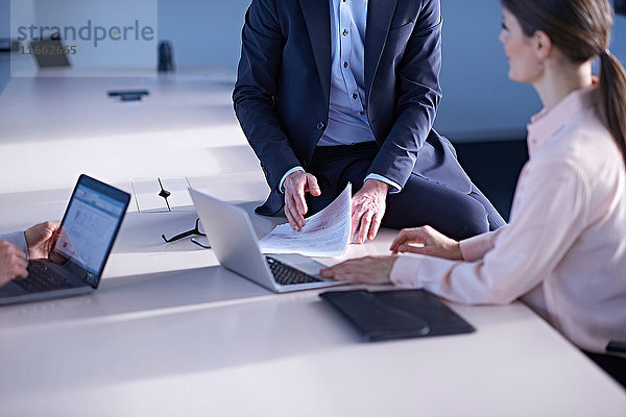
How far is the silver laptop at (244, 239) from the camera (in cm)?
296.8
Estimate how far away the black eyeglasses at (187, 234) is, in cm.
336.8
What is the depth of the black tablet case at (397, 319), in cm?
271.4
